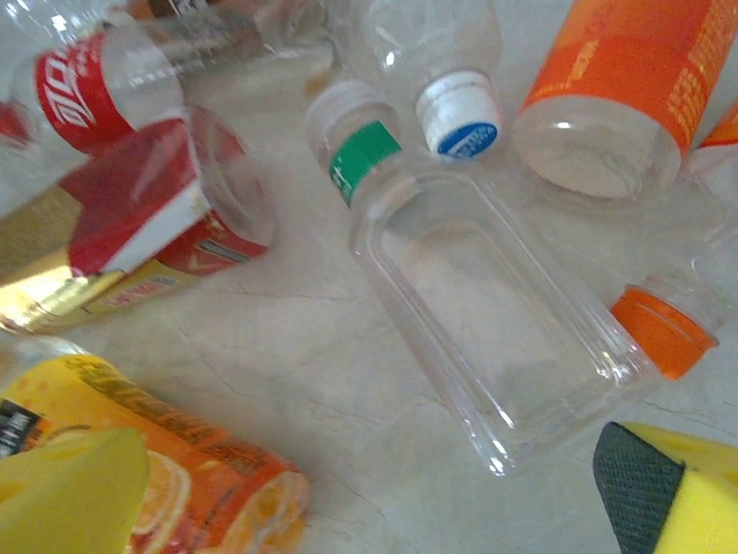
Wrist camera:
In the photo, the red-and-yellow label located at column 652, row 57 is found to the right of the gripper.
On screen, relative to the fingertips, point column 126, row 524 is lower.
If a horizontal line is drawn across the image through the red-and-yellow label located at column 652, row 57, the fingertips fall below it.
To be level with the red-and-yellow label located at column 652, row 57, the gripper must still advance 3.5 inches.
